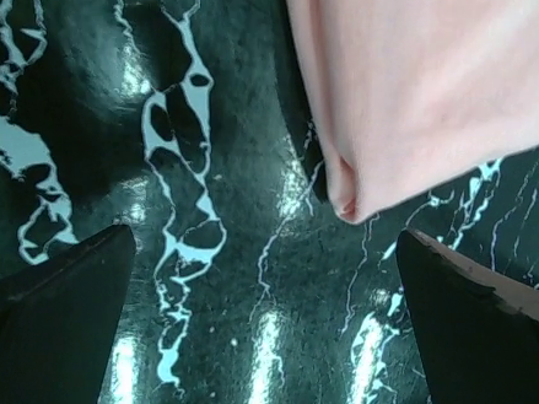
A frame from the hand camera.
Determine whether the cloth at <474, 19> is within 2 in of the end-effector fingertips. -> No
